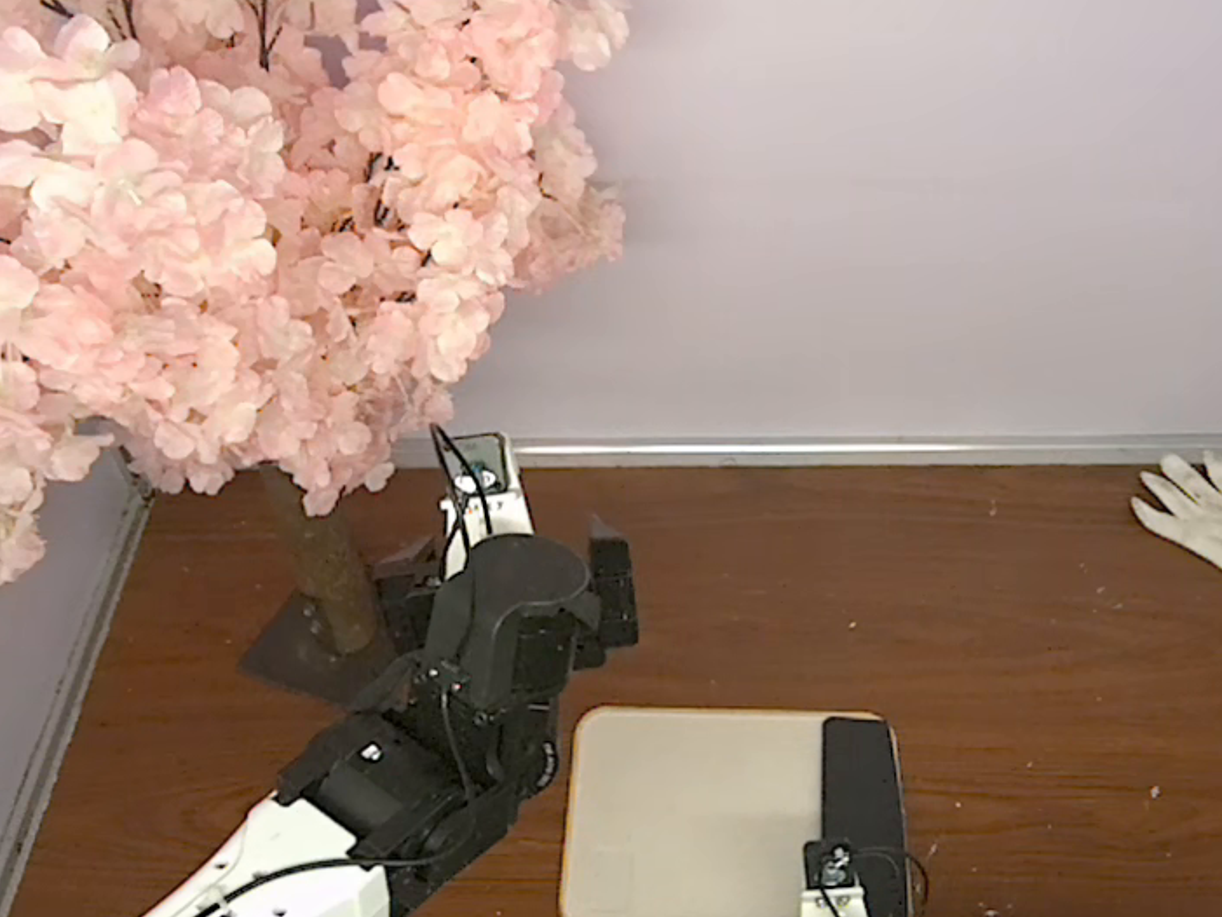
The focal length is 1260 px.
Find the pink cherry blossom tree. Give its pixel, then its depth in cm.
(189, 149), 55.8 cm
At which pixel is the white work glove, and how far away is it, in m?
(1210, 516), 1.179 m
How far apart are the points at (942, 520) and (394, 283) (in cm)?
62.8
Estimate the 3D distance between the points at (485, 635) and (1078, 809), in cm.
62.0
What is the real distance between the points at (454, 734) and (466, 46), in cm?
39.9
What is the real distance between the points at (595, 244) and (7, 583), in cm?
43.9
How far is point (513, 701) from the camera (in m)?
0.576
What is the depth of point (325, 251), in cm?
74.2
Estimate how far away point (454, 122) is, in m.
0.719
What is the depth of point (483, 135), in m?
0.724
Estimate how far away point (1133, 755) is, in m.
1.024
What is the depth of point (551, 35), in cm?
71.6
